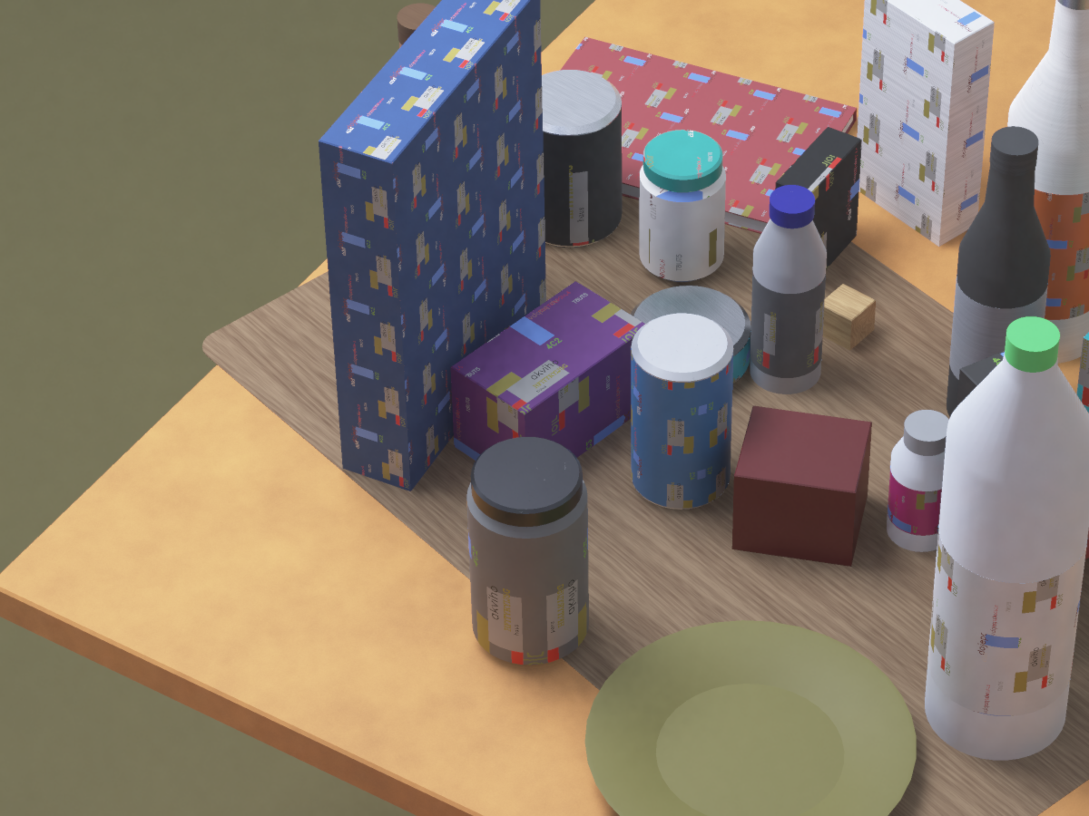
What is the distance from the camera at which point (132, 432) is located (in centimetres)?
335.5

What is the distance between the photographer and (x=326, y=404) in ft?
8.05

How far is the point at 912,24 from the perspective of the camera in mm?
2473

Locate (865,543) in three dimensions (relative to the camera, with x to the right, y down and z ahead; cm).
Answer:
(21.0, 8.9, 234.7)

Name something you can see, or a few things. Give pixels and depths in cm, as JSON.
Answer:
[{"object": "jar", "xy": [682, 206], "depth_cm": 249.0}, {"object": "box", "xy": [924, 111], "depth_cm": 250.8}]

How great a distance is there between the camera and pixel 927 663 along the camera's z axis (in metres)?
2.22

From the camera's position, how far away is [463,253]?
2.35 m

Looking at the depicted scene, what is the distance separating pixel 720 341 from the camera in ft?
7.59

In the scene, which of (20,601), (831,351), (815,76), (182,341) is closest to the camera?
(20,601)

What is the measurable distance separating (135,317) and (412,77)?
1258mm

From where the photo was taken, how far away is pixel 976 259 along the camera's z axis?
233.0 cm

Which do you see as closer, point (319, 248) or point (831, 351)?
point (831, 351)

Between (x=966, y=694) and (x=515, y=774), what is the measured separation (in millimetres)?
280

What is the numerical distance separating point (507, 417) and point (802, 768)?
1.056ft

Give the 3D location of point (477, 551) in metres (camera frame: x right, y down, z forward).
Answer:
(-0.041, 0.089, 2.218)

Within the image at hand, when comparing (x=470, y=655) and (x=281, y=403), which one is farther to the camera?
(x=281, y=403)

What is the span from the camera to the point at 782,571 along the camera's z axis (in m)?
2.33

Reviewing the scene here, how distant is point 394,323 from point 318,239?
1279 millimetres
